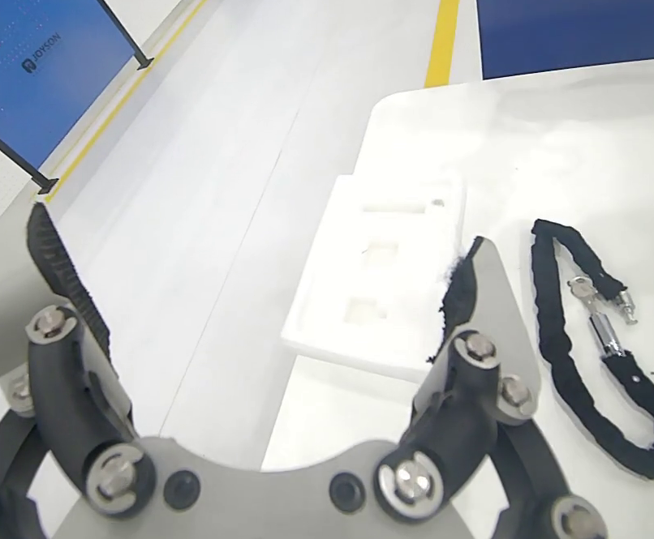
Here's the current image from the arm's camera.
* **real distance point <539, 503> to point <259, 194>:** 169 cm
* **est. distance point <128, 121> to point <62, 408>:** 307 cm
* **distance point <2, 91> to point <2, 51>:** 26 cm
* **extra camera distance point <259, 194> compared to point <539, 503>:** 161 cm
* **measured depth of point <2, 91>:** 208 cm
